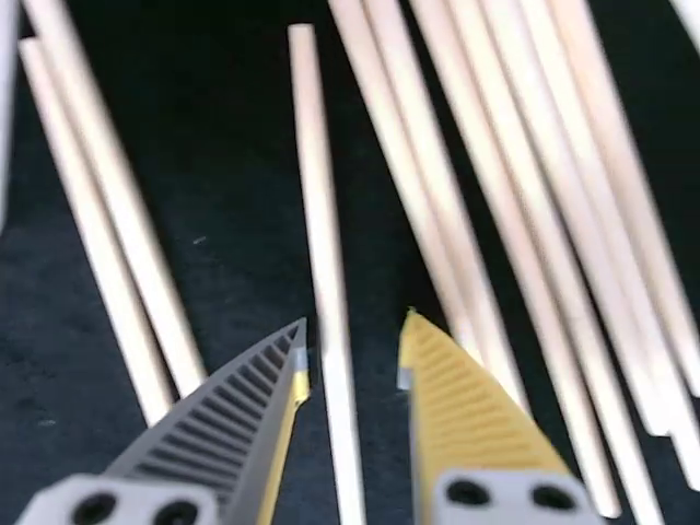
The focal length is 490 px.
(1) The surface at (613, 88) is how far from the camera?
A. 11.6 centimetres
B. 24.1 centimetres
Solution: A
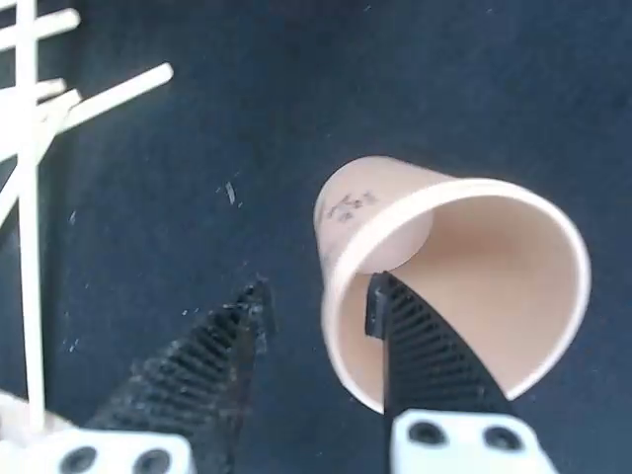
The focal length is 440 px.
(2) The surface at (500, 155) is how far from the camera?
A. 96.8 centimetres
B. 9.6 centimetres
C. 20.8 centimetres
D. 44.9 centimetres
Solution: C
